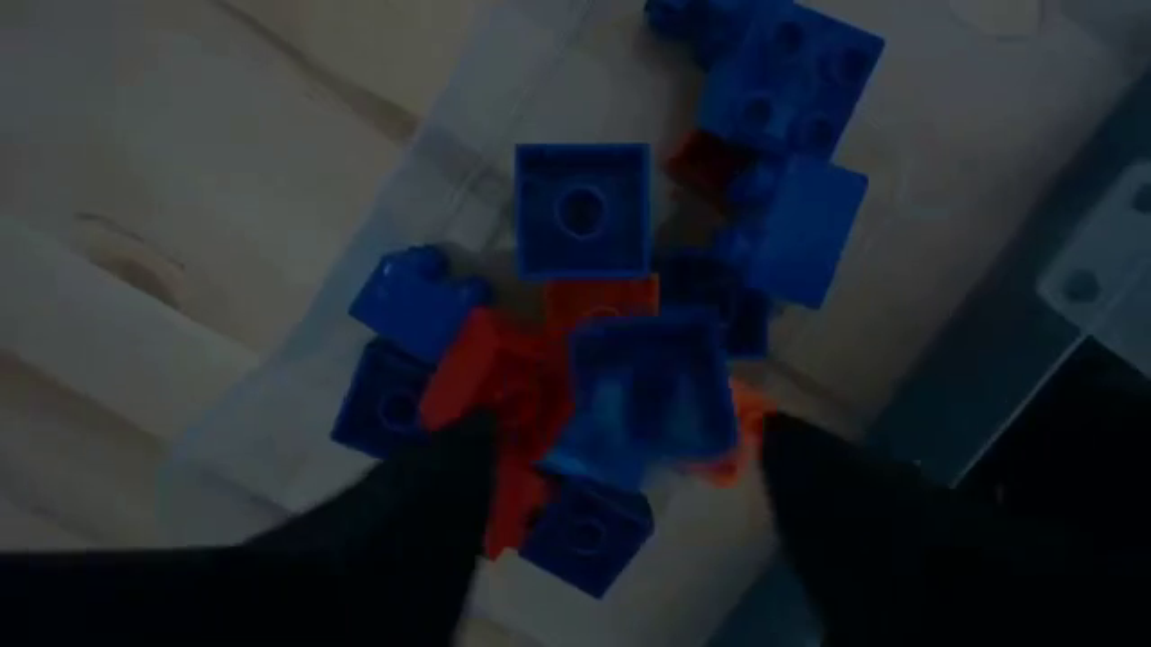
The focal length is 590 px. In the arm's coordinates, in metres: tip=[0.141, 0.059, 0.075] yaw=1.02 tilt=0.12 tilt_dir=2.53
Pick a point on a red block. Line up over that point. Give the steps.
Red block: pixel (578, 299)
Spot straight below the gripper: (631, 403)
Offset right in the image ≈ -0.011 m
Offset up in the image ≈ 0.014 m
Image right, in the arm's axes = (cos(yaw), sin(yaw)) = (cos(1.02), sin(1.02)) = (0.523, 0.852)
Image up, in the arm's axes = (-sin(yaw), cos(yaw)) = (-0.852, 0.523)
Move = offset right * image right + offset up * image up = -0.011 * (0.523, 0.852) + 0.014 * (-0.852, 0.523) = (-0.018, -0.002) m
Goal = tip + move = (0.141, 0.059) + (-0.018, -0.002) = (0.123, 0.057) m
Distance to move = sqrt((-0.018)^2 + (-0.002)^2) = 0.018 m
Lined up before moving (within 0.02 m)? 0.018 < 0.02, so yes
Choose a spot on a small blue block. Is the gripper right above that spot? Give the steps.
Small blue block: pixel (414, 306)
Spot straight below the gripper: (631, 403)
Offset right in the image ≈ -0.055 m
Offset up in the image ≈ 0.012 m
Image right, in the arm's axes = (cos(yaw), sin(yaw)) = (cos(1.02), sin(1.02)) = (0.523, 0.852)
Image up, in the arm's axes = (-sin(yaw), cos(yaw)) = (-0.852, 0.523)
Move = offset right * image right + offset up * image up = -0.055 * (0.523, 0.852) + 0.012 * (-0.852, 0.523) = (-0.039, -0.041) m
Goal = tip + move = (0.141, 0.059) + (-0.039, -0.041) = (0.102, 0.018) m
Distance to move = sqrt((-0.039)^2 + (-0.041)^2) = 0.057 m
Lined up (within 0.02 m)? 0.057 >= 0.02, so no
